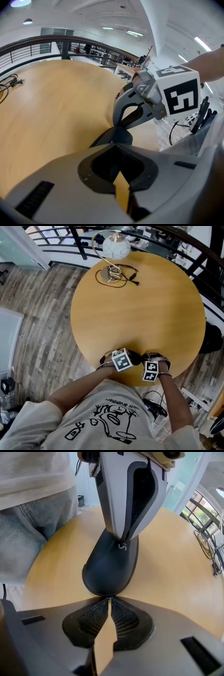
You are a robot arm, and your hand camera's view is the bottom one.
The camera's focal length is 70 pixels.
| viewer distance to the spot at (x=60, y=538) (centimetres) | 16.2 |
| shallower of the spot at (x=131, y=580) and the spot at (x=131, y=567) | spot at (x=131, y=567) |
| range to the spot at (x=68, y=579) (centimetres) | 12.4 |
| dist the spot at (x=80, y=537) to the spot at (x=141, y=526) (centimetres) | 14.7 |
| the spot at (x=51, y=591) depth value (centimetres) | 11.0 |
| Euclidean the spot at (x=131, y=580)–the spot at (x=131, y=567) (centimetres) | 3.3 |
